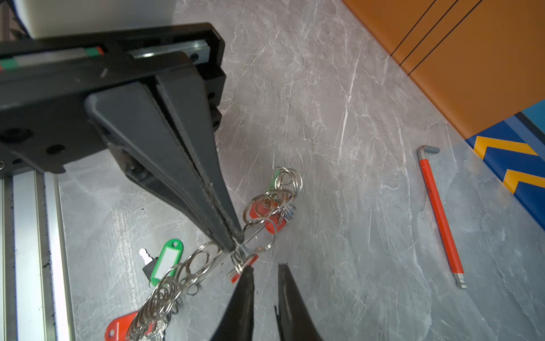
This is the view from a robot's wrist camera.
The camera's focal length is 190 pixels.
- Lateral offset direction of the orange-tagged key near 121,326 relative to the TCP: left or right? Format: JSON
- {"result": "left"}
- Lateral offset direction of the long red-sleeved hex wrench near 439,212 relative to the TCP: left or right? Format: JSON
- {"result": "right"}
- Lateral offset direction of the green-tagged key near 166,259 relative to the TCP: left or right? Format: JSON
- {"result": "left"}
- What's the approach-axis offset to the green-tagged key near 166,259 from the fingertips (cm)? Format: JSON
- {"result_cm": 9.5}
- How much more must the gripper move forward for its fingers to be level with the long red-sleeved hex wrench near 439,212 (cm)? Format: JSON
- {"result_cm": 18.7}
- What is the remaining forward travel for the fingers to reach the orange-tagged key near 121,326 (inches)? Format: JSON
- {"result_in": 1.8}
